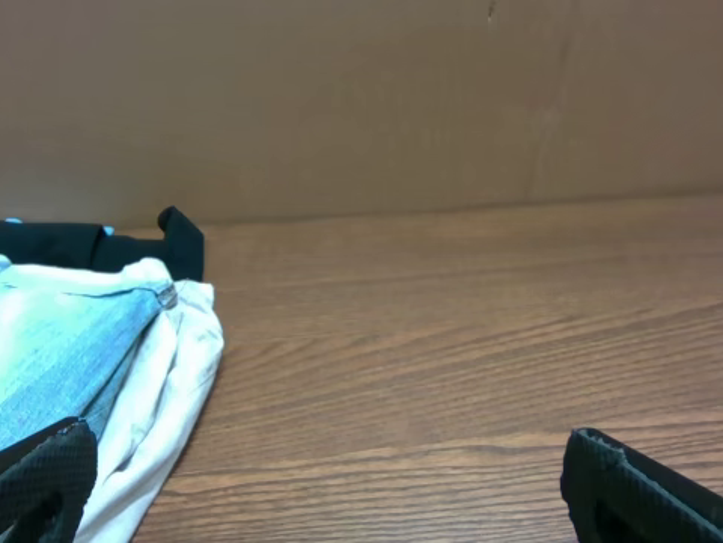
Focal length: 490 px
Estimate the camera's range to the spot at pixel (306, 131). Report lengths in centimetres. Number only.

56.5

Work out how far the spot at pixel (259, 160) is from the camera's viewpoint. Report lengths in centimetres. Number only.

57.3

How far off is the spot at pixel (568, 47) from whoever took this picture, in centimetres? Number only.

56.9

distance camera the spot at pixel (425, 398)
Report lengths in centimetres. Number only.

35.0

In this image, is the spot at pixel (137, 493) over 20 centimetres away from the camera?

yes

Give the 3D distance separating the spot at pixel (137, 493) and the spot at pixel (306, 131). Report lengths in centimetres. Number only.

42.1

